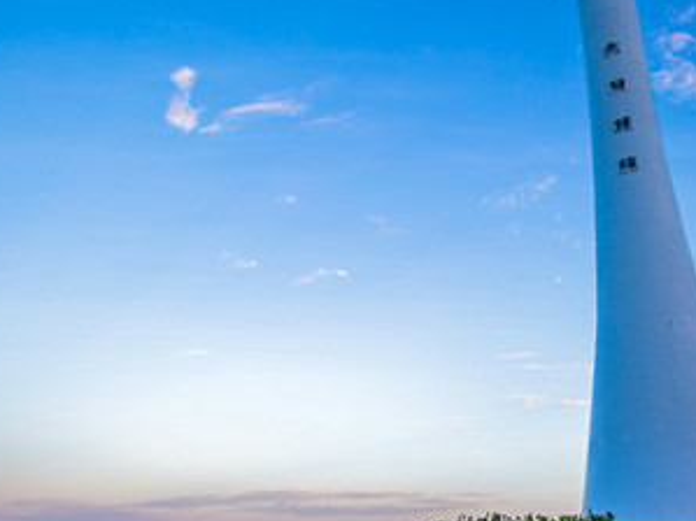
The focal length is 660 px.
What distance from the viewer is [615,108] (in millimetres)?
15525

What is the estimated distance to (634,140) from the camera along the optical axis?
49.5 ft

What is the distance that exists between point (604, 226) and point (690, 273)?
2.23 meters

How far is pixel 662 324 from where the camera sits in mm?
13720

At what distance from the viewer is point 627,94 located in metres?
15.5

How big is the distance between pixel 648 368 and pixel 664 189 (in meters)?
4.24

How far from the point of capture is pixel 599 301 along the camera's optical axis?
1483 centimetres

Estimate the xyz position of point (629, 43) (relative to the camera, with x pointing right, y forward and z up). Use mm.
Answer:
(7074, 16054, 5403)

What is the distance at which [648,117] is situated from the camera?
15.3 meters

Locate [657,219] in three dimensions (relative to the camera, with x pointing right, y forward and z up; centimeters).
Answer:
(714, 1444, 94)

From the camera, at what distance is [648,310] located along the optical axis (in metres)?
13.9

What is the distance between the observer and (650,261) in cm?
1422

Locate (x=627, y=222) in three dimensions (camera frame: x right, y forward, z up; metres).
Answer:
(6.52, 14.70, 0.89)

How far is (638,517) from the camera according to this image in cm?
1250
